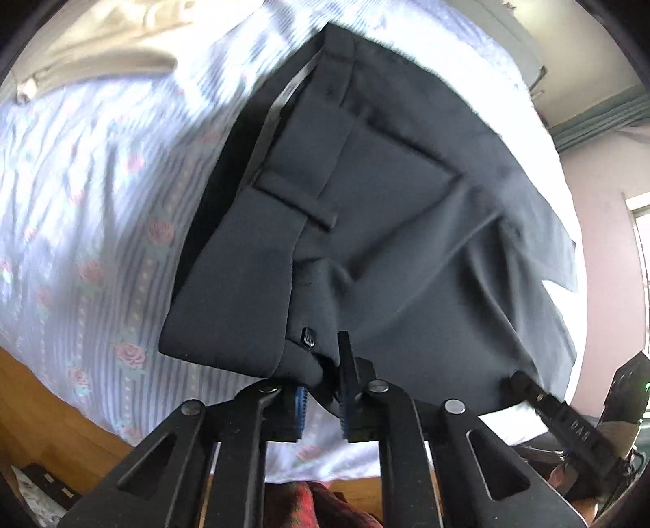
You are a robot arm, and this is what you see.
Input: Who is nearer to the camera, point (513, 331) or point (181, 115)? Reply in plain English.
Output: Point (181, 115) sits closer.
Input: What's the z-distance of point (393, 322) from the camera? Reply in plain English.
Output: The depth is 0.155 m.
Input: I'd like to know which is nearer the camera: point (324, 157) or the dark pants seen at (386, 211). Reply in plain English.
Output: Closer: point (324, 157)
